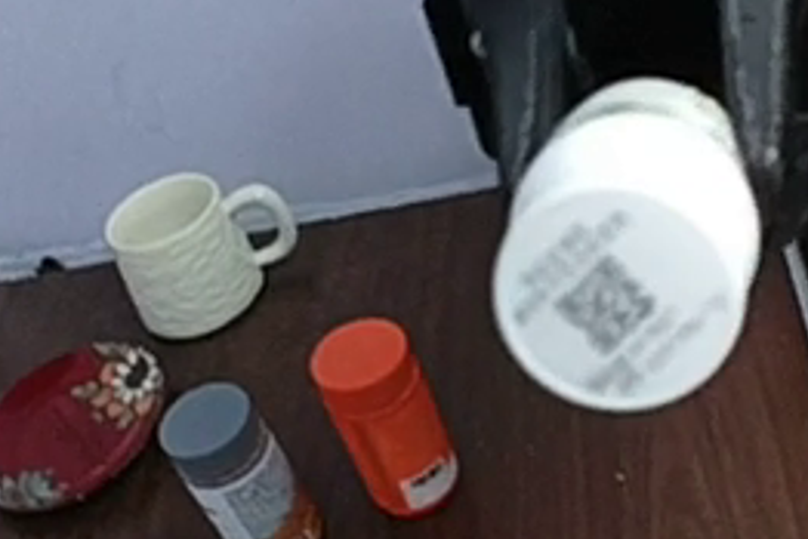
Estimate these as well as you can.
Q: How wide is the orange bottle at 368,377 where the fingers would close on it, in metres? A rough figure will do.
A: About 0.05 m
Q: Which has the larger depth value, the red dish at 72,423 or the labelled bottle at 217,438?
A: The red dish
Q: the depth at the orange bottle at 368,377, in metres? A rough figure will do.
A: About 0.51 m
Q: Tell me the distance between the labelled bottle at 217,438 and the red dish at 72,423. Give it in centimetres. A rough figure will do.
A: About 26 cm
